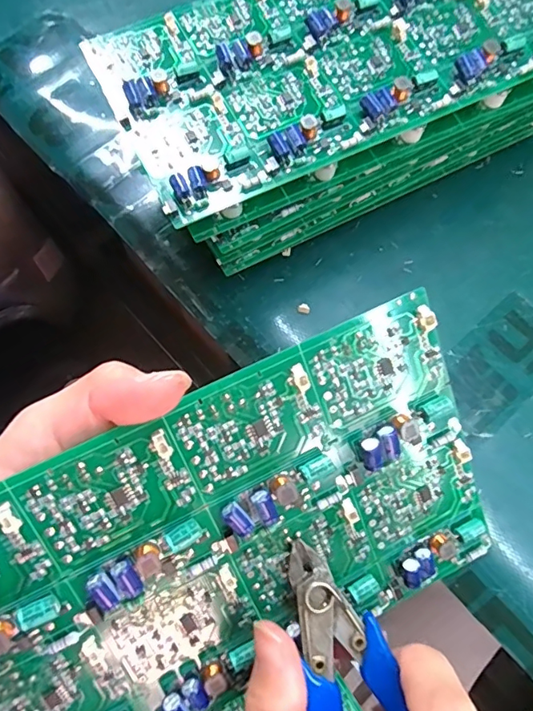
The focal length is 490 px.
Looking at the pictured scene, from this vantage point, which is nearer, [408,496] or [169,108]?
[408,496]

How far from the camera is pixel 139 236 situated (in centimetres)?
27.3

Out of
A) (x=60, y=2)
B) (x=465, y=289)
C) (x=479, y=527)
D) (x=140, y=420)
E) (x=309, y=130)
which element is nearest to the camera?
(x=140, y=420)

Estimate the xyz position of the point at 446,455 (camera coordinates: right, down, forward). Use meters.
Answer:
(0.064, 0.036, 0.175)

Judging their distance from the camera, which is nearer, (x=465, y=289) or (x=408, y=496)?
(x=408, y=496)

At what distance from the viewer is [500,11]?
239 mm

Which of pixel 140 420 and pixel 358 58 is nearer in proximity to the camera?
pixel 140 420

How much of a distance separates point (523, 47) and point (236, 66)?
0.128m

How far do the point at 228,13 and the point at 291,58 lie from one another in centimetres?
3.9

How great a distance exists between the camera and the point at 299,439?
0.155m

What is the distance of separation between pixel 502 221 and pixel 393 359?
0.167m

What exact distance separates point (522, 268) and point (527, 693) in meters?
0.707

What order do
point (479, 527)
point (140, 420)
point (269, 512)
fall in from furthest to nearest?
point (479, 527), point (269, 512), point (140, 420)

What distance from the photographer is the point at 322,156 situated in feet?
0.688

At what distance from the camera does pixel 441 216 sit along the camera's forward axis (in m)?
0.278

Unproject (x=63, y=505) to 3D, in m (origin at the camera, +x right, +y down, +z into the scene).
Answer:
(-0.057, 0.042, 0.136)

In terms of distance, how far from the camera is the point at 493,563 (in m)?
0.218

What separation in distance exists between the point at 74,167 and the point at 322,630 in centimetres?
26.8

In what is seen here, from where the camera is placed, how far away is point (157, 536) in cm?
14.6

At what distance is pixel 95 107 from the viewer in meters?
0.300

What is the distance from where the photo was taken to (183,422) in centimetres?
14.2

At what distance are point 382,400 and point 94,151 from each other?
0.230m

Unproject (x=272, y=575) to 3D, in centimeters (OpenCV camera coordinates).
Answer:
(0.2, 7.4, 16.2)
